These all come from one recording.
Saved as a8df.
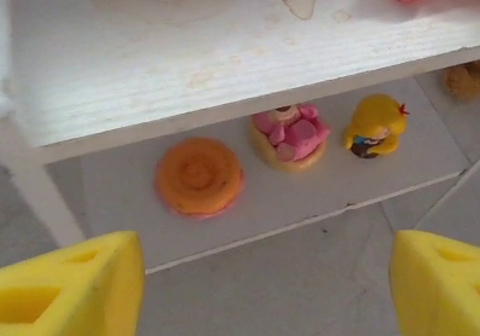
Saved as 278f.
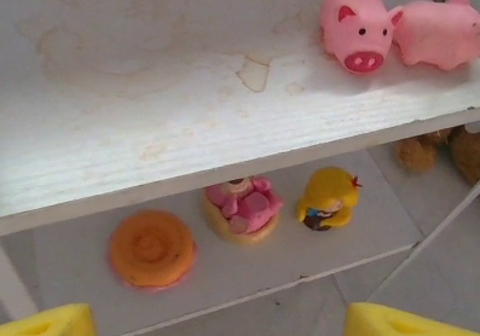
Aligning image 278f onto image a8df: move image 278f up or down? up
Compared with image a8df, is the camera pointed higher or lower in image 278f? higher
